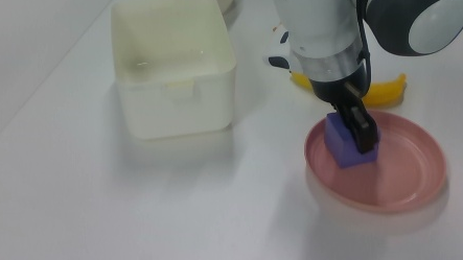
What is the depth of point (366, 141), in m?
0.858
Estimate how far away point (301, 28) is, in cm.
74.6
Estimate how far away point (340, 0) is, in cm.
72.6
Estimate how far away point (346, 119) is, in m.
0.878
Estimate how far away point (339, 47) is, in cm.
76.5
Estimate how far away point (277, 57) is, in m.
0.835
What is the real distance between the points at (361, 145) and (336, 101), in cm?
8.0
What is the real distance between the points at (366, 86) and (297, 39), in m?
0.138
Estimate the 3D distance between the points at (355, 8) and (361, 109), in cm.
15.5
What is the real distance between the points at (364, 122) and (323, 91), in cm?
6.9
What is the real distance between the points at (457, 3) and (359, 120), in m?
0.242
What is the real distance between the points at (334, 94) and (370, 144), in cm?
10.2
